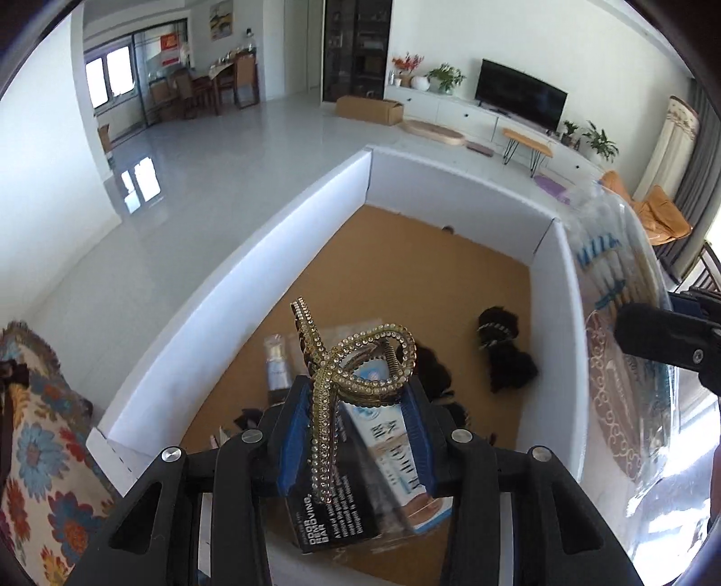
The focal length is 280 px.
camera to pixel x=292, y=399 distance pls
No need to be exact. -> Approximately 10 centimeters
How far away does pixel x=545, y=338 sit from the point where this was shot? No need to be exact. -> Approximately 25 centimeters
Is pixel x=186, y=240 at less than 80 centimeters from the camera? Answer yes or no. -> No
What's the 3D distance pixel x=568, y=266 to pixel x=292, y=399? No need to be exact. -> Approximately 31 centimeters
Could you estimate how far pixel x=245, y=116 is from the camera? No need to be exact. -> Approximately 267 centimeters
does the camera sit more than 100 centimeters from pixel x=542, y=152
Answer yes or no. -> Yes
